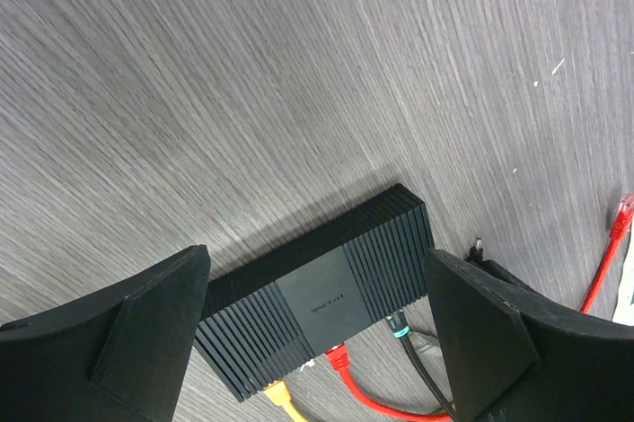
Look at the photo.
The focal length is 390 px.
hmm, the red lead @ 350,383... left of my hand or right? Going by the photo, right.
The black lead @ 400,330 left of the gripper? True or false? False.
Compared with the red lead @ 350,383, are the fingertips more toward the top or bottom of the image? The fingertips are closer to the top edge than the red lead @ 350,383.
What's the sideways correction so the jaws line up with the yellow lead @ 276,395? Looks like 26 millimeters to the left.
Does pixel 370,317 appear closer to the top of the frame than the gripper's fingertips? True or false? False.
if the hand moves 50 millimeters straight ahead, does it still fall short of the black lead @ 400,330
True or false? False.
